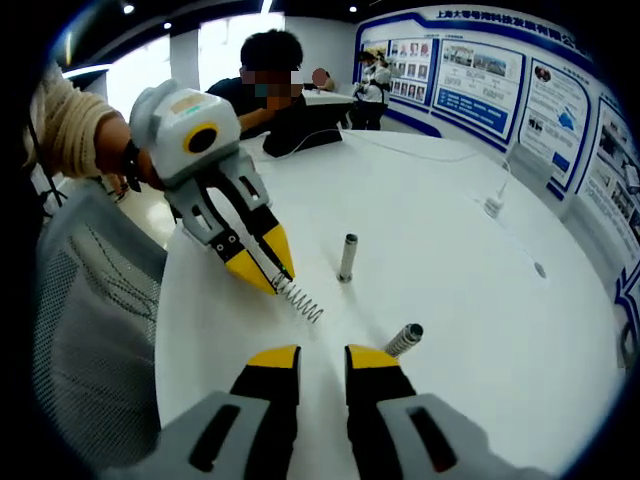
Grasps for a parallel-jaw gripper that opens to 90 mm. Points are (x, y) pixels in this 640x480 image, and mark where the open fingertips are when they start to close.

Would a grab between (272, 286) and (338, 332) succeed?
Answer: Yes

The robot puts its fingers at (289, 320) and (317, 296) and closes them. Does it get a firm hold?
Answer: Yes

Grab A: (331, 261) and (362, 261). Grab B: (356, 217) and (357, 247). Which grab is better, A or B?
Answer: A

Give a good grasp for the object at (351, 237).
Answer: [[328, 258], [365, 262]]

